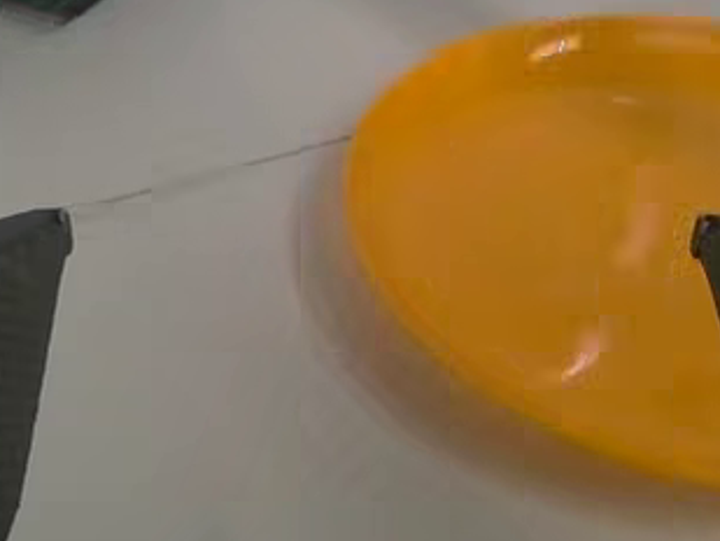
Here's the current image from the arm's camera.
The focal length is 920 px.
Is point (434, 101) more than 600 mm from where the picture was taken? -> no
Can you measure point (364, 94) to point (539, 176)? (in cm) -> 8 cm
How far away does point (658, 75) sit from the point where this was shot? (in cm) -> 33 cm
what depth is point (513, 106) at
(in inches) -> 13 in
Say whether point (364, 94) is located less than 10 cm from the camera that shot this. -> no
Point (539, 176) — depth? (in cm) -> 30 cm
